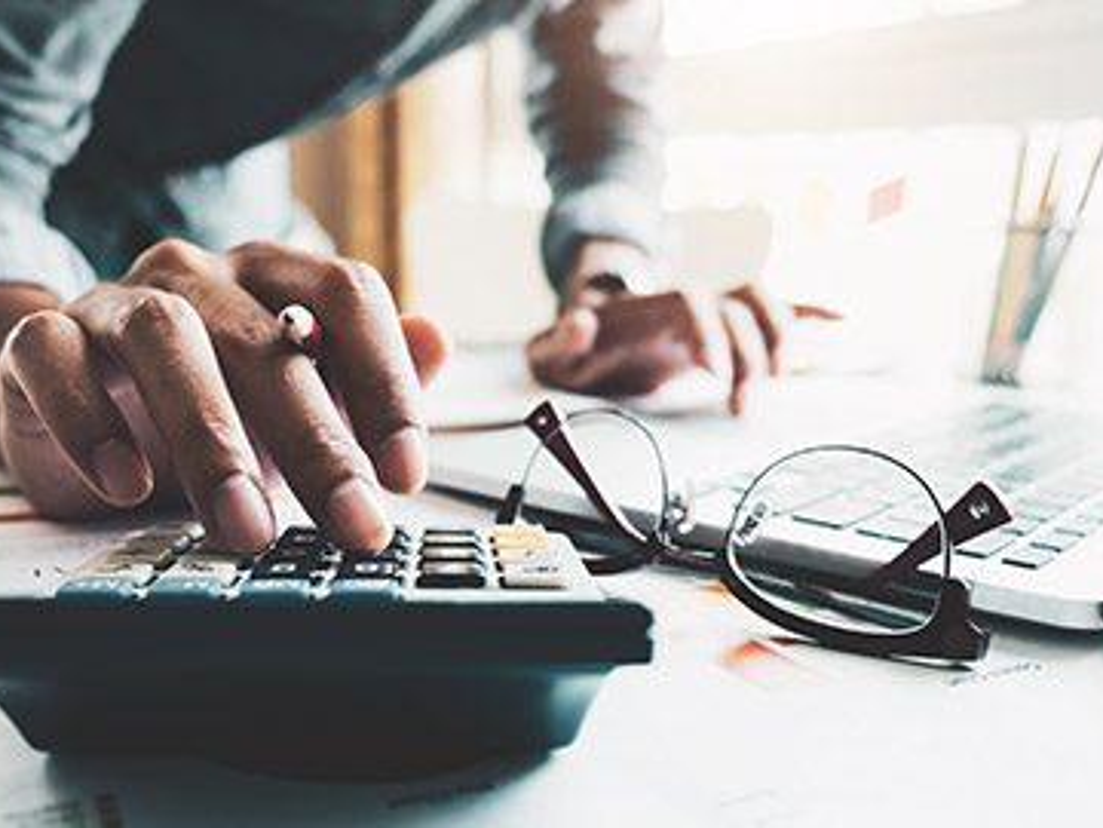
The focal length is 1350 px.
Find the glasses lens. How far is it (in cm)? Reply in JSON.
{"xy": [841, 541], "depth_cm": 34.2}
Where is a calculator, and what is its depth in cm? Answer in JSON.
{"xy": [298, 651], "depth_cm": 22.9}
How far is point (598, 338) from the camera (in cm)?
63.5
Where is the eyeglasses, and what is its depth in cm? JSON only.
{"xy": [779, 532], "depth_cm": 35.0}
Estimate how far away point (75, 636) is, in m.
0.23
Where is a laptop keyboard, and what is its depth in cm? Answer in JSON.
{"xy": [1027, 476], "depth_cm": 42.5}
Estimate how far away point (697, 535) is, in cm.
36.7
